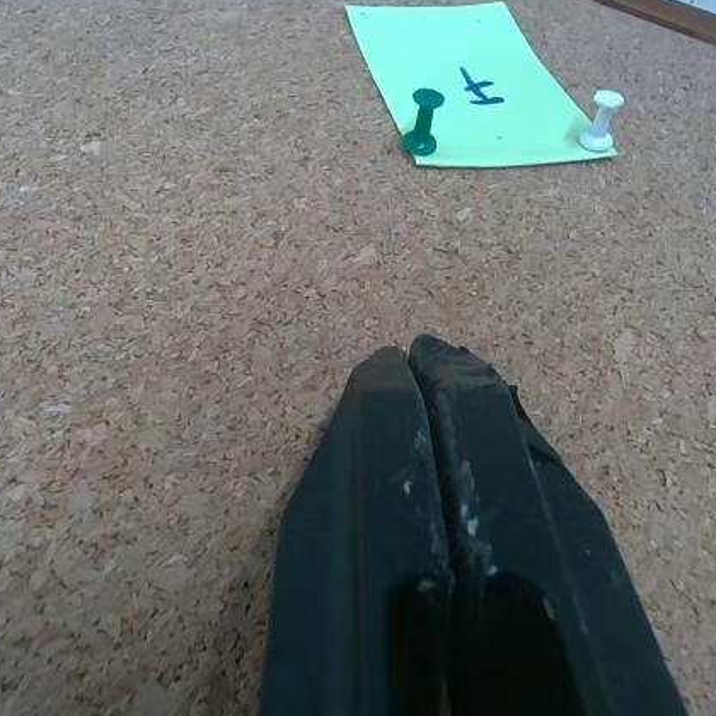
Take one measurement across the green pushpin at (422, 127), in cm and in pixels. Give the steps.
Real span: about 1.4 cm
Opposite edges: (417, 156), (429, 89)
Span in pixels = sqrt((429 - 417)^2 + (156 - 89)^2) = 68 px
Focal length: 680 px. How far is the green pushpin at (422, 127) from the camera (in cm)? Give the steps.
Distance from the camera = focal length * real span / span in pixels = 680 * 1.4 / 68 = 14.0 cm
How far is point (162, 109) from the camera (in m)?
0.148
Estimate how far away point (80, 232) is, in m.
0.121
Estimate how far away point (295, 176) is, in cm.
13.9
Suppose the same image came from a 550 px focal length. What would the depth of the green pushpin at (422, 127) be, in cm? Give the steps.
Distance from the camera = focal length * real span / span in pixels = 550 * 1.4 / 68 = 11.3 cm
